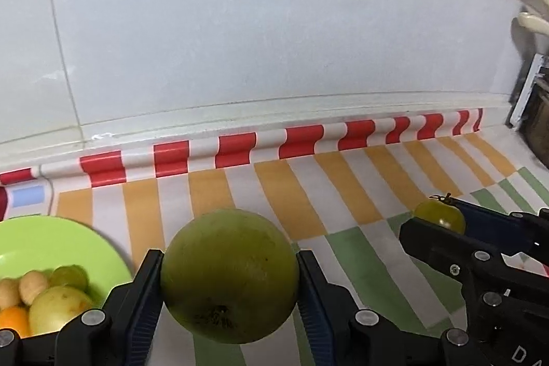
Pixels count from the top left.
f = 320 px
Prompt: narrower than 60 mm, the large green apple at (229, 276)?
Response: Yes.

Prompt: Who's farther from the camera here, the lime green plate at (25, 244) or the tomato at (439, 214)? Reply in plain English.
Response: Ranking the lime green plate at (25, 244) and the tomato at (439, 214) by depth, the farther comes out as the lime green plate.

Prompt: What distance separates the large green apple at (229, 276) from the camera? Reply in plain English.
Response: The depth of the large green apple at (229, 276) is 91 mm.

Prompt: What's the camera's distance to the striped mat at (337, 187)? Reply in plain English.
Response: The distance between the camera and the striped mat at (337, 187) comes out to 314 mm.

